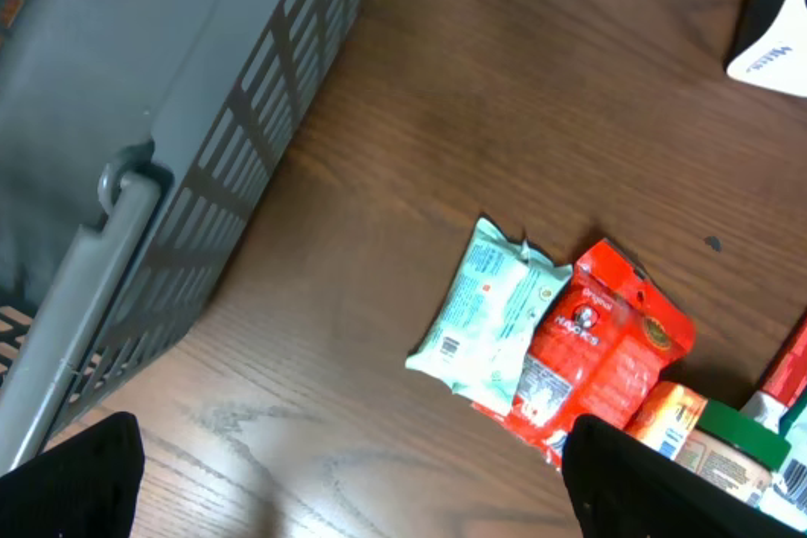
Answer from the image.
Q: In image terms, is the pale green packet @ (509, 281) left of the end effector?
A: no
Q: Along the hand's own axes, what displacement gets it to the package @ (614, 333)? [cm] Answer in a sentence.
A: It's 19.7 cm to the right, 13.3 cm down and 23.7 cm forward.
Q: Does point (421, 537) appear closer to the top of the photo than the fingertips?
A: No.
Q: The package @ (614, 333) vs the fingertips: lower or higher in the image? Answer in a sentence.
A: In the image, the package @ (614, 333) appears higher than the fingertips.
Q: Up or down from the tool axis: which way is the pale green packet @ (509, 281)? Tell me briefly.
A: The gripper should go down.
